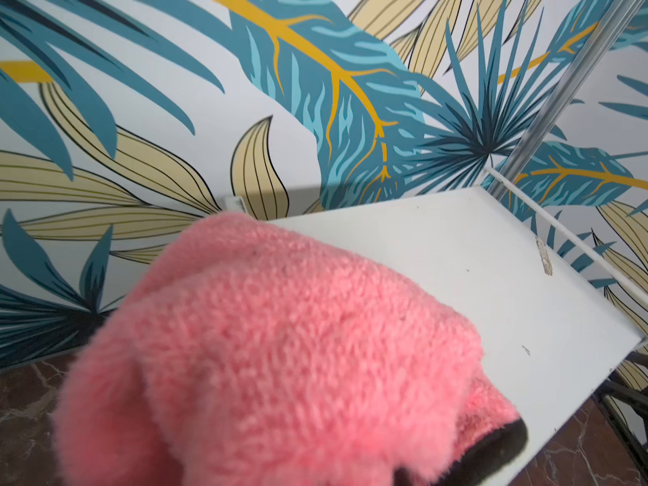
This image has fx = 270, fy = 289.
Say the depth of the spot at (495, 279). (in inches) A rough figure will do. Tell me briefly. Depth: 9 inches.
Work out which of the spot at (590, 463) and the spot at (157, 213) is closer to the camera. Tell me briefly. The spot at (157, 213), by the look of it.
Quick one: depth of the spot at (331, 201), in inches? A rough figure will do. Tell me briefly. About 20 inches from the camera.
camera to the spot at (343, 60) distance pls
(in inches) A rough figure will do. Answer in a sentence. The camera is 14 inches from the spot at (343, 60).
how far away is the spot at (171, 101) from the camera in this shot
(in inches) A rough figure will do. Tell me briefly. Estimated at 12 inches.
Now find how far the spot at (331, 201) is from the spot at (495, 279). (in inches) A rough figure will do. Tell me briefly. About 13 inches apart.
